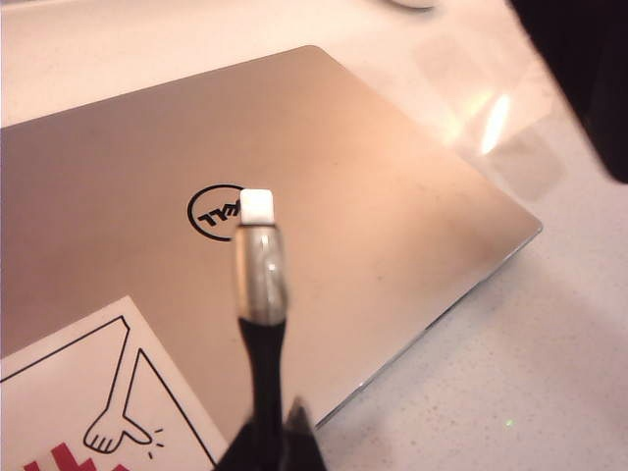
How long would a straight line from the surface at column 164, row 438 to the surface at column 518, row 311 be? 20 centimeters
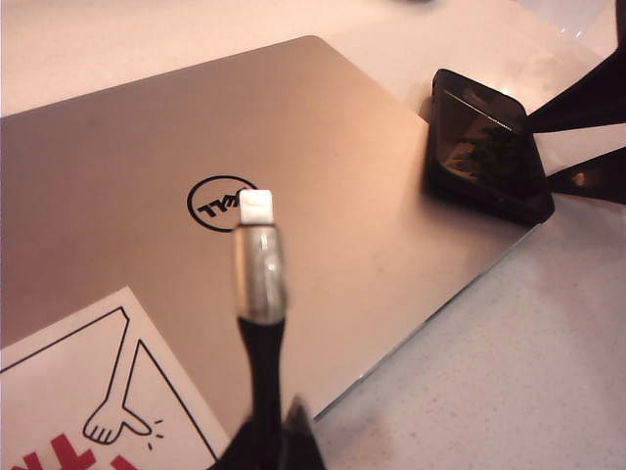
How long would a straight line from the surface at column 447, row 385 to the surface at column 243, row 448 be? 17 centimeters
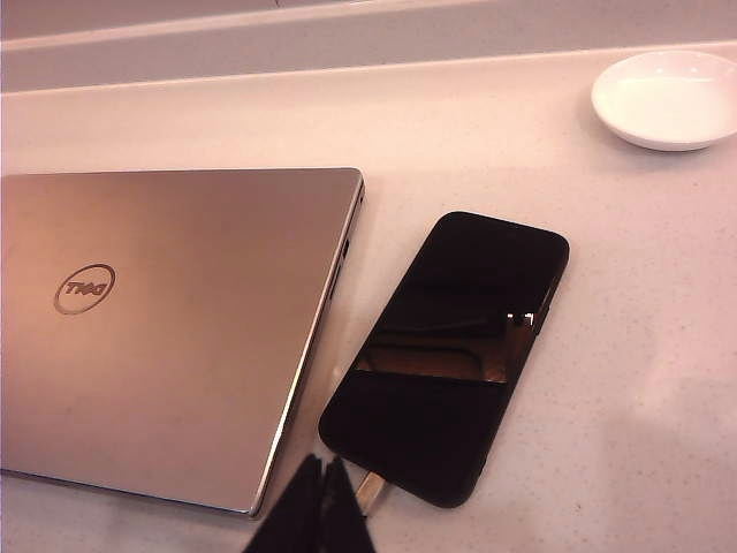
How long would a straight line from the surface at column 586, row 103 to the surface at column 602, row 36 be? 7 centimeters
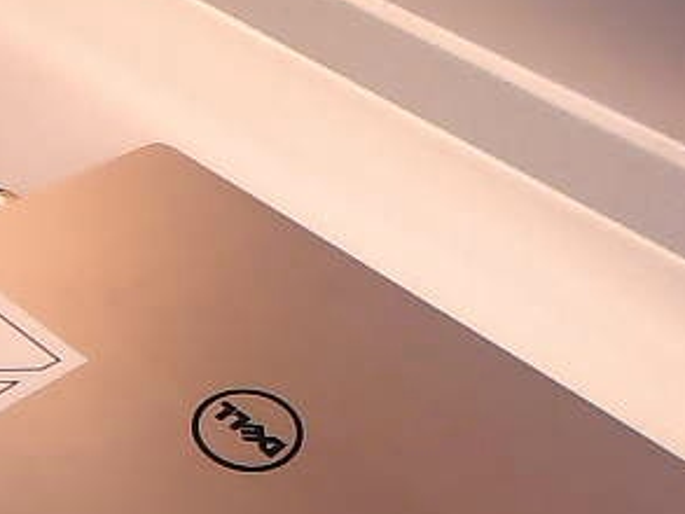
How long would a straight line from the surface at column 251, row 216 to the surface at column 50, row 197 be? 9 centimeters
